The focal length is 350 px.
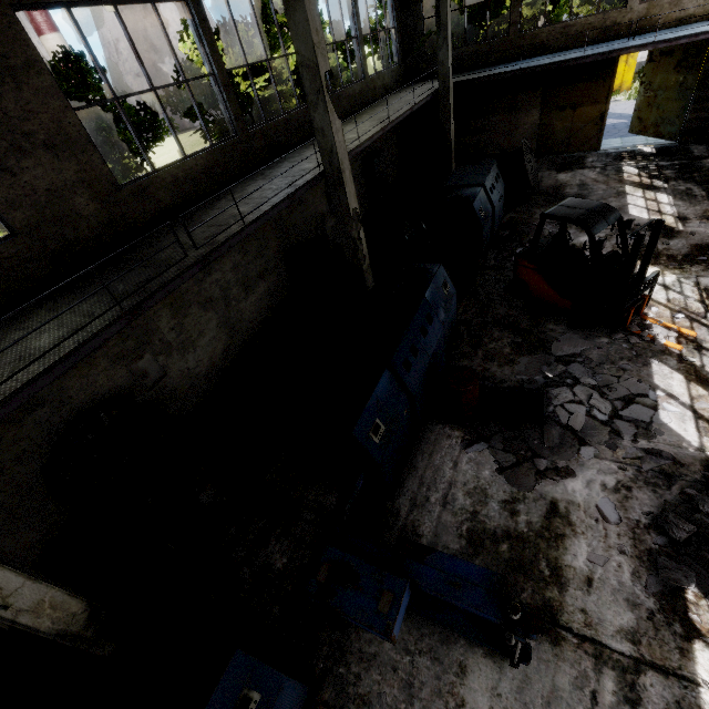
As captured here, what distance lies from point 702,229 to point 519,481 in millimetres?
10265

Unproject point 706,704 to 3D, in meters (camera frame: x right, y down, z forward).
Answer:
(3.84, 3.81, 3.87)

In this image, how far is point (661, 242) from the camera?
10.3 meters

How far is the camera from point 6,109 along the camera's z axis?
5363 mm

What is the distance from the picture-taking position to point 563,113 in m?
16.4

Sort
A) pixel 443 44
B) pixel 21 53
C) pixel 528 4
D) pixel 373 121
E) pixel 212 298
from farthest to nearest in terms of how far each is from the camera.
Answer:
pixel 528 4, pixel 443 44, pixel 373 121, pixel 212 298, pixel 21 53

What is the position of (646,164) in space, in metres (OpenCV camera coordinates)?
(11.91, -7.75, 14.46)

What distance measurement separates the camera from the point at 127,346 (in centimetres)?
746

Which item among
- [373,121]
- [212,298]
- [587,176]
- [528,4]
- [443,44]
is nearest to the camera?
[212,298]

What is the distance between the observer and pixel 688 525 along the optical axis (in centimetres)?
491

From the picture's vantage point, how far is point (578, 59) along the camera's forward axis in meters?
13.1

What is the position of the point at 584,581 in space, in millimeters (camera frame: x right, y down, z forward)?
(3164, 3118, 4879)

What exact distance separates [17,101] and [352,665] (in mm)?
9594

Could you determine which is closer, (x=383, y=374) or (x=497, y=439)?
(x=383, y=374)

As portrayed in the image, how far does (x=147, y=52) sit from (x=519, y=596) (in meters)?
105

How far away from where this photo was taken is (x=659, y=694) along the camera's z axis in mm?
3990

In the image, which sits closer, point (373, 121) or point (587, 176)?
point (373, 121)

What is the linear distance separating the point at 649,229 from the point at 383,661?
43.6ft

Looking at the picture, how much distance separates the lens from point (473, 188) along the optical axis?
38.4 feet

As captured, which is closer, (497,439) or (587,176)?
(497,439)

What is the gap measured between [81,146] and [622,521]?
10.8 m

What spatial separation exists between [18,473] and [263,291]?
22.5 feet

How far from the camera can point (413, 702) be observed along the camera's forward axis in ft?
14.3
